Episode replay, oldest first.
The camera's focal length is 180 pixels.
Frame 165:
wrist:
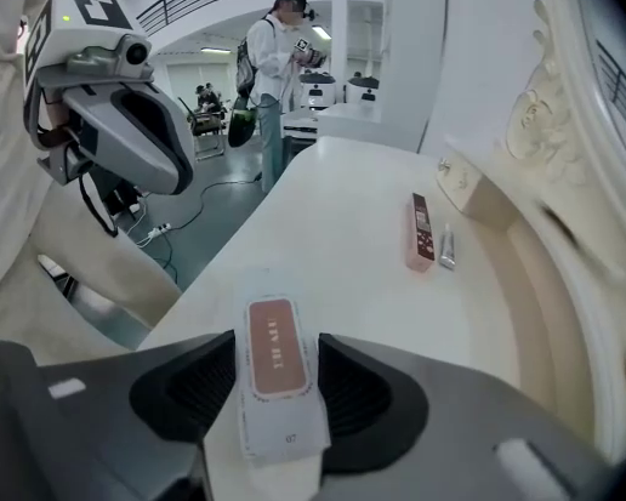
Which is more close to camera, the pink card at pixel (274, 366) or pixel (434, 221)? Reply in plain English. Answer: From the camera's viewpoint, the closer of the pink card at pixel (274, 366) and pixel (434, 221) is the pink card at pixel (274, 366).
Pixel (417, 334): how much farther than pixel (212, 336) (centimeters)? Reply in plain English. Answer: The depth of pixel (417, 334) exceeds that of pixel (212, 336) by 5.0 cm.
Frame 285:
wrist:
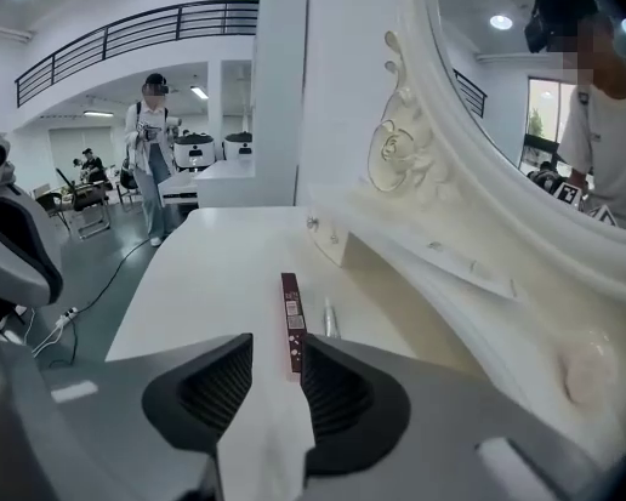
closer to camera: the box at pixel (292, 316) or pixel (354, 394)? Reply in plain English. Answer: Between the box at pixel (292, 316) and pixel (354, 394), the one that comes first in depth is pixel (354, 394).
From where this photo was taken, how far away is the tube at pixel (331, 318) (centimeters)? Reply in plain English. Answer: Relative to the camera, the tube at pixel (331, 318) sits at a depth of 19.7 cm.
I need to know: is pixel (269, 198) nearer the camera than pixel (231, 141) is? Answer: Yes.
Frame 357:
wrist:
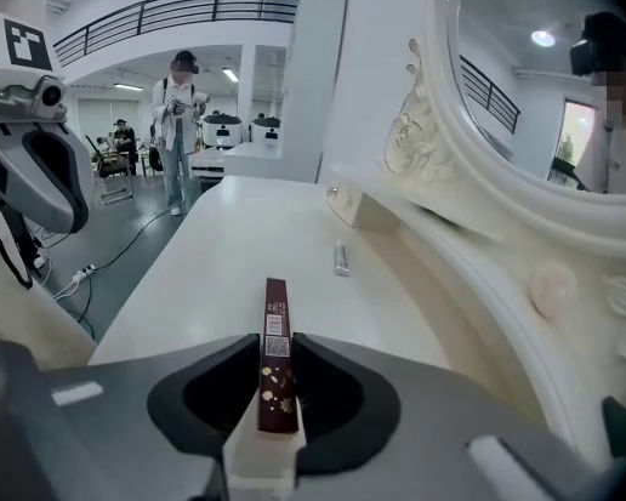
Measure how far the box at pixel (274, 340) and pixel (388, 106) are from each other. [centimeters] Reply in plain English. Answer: The direct distance between the box at pixel (274, 340) and pixel (388, 106) works out to 57.3 cm.
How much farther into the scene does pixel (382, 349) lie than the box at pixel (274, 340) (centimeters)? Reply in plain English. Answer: The extra depth of pixel (382, 349) over the box at pixel (274, 340) is 4.2 cm.
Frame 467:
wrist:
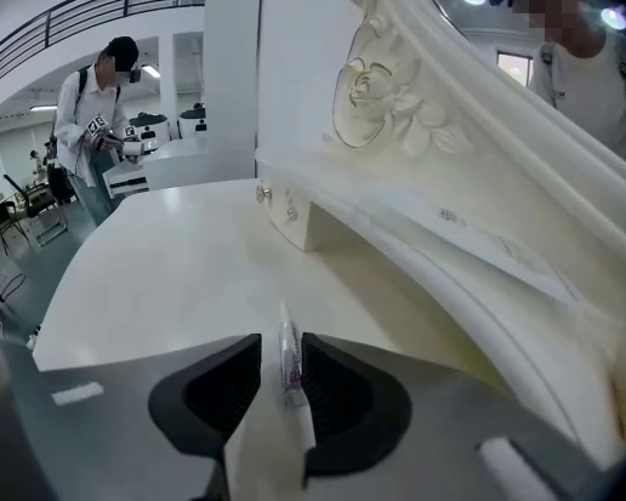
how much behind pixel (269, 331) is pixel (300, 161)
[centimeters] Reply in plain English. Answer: The depth of pixel (300, 161) exceeds that of pixel (269, 331) by 8.4 cm.
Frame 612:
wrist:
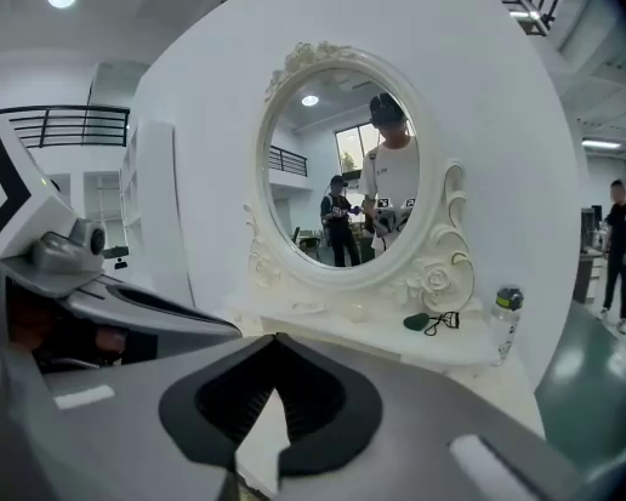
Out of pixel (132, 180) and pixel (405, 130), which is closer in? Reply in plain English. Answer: Comparing pixel (132, 180) with pixel (405, 130), the nearer to the camera is pixel (405, 130).
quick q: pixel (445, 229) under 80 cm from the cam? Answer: Yes.
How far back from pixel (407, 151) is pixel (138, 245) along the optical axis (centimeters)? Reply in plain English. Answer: With pixel (407, 151) set to zero depth, pixel (138, 245) sits at 73.8 cm.
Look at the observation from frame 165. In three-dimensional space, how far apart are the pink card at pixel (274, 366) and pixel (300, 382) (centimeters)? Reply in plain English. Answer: Pixel (300, 382) lies at a distance from the pink card at pixel (274, 366) of about 2.4 cm.
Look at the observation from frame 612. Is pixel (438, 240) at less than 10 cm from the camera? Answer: No.
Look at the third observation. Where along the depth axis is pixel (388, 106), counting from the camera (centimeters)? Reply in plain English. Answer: The estimated depth of pixel (388, 106) from the camera is 40.2 cm.
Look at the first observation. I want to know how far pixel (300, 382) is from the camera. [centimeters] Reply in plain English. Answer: Along the camera's viewing axis, pixel (300, 382) is 10.5 cm out.
